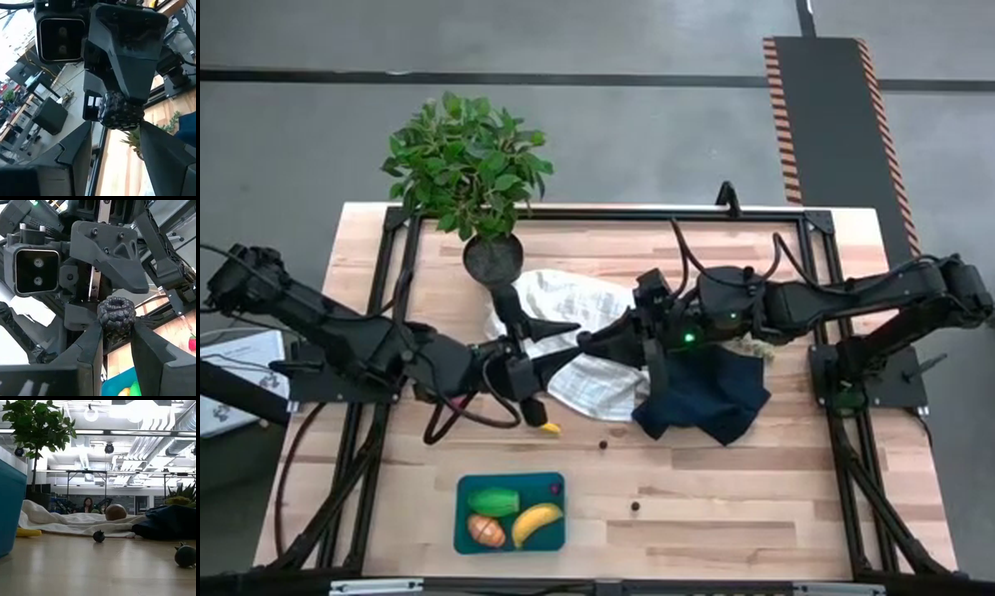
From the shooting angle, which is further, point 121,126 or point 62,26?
point 62,26

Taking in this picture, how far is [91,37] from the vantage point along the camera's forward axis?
0.146m

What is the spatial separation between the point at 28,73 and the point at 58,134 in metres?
1.565

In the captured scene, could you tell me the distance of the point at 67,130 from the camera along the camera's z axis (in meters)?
3.511

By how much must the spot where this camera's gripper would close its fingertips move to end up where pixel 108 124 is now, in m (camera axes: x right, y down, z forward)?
(-0.007, -0.005, -0.008)

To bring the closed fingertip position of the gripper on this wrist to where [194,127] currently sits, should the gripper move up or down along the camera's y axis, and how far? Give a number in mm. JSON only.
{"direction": "down", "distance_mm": 58}

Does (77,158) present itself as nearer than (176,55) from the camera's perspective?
Yes

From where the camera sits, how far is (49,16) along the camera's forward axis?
161 mm

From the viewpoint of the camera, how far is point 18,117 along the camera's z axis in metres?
3.632

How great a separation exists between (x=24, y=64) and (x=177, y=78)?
13.109 ft

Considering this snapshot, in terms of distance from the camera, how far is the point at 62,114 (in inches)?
158.18

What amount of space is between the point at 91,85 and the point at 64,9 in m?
0.076

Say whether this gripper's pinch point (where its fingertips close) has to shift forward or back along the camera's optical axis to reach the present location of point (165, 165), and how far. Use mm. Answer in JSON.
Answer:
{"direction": "back", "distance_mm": 37}

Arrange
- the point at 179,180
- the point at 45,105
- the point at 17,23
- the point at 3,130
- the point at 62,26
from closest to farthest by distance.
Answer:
1. the point at 179,180
2. the point at 62,26
3. the point at 3,130
4. the point at 45,105
5. the point at 17,23

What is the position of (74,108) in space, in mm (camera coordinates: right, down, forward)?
(-550, 235, 4145)

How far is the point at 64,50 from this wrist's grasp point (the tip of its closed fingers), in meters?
0.113

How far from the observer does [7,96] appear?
389.6 centimetres

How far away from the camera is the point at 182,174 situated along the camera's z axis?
6.0 cm

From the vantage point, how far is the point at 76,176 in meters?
0.066

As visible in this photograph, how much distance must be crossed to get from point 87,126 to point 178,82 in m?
0.588

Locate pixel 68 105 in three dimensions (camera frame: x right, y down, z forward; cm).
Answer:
(-76.1, 18.9, 457.5)

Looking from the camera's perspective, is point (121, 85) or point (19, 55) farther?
point (19, 55)

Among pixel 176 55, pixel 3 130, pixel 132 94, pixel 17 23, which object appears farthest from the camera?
pixel 17 23

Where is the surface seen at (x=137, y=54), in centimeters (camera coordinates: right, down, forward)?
(2.5, -2.7, 11.1)

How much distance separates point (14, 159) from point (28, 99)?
1231 mm

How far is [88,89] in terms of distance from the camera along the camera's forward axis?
0.184 metres
